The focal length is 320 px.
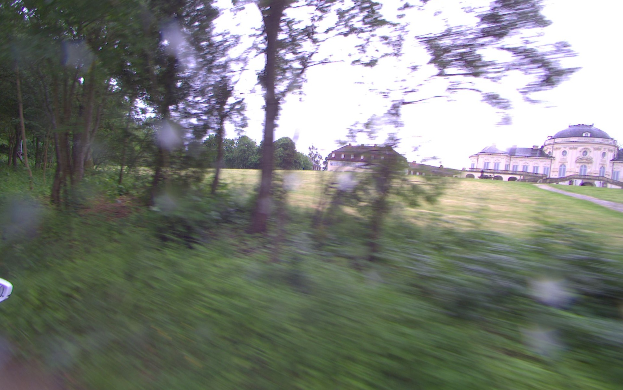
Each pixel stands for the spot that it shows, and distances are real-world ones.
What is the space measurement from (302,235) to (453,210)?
8705 millimetres

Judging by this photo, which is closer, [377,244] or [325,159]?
[377,244]

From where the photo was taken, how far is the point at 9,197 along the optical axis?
8.80 meters

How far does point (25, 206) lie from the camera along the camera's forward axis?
24.7 ft

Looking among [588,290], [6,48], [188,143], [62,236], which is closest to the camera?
[588,290]

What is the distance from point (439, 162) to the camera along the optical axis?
612cm

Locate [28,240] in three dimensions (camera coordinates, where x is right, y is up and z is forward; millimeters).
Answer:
(-5244, -655, 5896)

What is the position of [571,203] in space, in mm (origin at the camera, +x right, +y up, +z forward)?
(14138, 11, 17488)

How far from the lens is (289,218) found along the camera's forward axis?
7.18 metres

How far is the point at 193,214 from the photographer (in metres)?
4.65

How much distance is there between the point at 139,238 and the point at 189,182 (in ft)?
11.2

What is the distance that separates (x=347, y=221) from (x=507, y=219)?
281 inches

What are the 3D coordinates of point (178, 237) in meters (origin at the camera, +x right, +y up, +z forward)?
(-1.94, -0.46, 4.63)

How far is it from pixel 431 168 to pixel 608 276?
3.07 metres

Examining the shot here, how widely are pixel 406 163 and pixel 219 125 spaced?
4.27m

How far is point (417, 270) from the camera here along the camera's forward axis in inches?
172

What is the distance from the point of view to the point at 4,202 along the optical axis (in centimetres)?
824

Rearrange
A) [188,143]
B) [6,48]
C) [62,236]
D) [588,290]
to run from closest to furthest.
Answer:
1. [588,290]
2. [6,48]
3. [62,236]
4. [188,143]

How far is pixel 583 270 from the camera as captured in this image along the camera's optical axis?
441cm

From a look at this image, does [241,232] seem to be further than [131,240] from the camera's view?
Yes

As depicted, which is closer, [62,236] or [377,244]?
[377,244]

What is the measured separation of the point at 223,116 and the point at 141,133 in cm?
216

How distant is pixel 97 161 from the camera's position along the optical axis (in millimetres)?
17745
